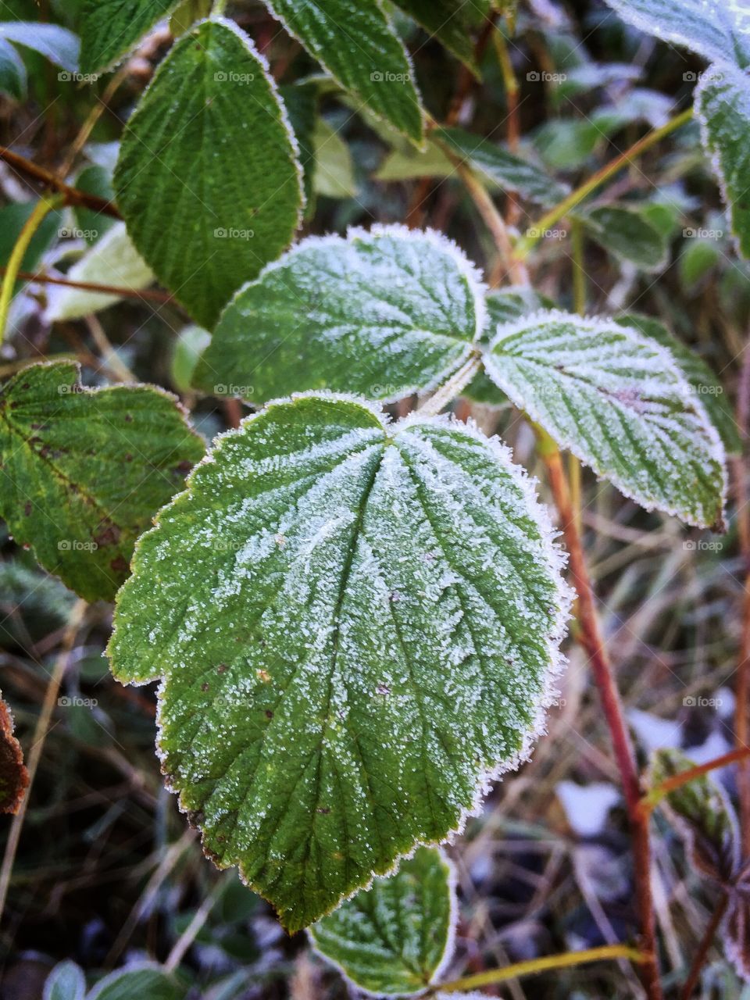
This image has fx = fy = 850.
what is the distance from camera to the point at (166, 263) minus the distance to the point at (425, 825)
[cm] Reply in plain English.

Behind the point at (425, 825), at a greater camera distance, sits the point at (166, 263), by 3.7cm.

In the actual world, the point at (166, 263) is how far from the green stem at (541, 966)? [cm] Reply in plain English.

The segment joining the point at (166, 263) and the green stem at (541, 966) has a length of 13.4cm.

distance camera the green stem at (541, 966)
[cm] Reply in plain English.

Measured from the camera, the green stem at (541, 966) is 14.8cm away.

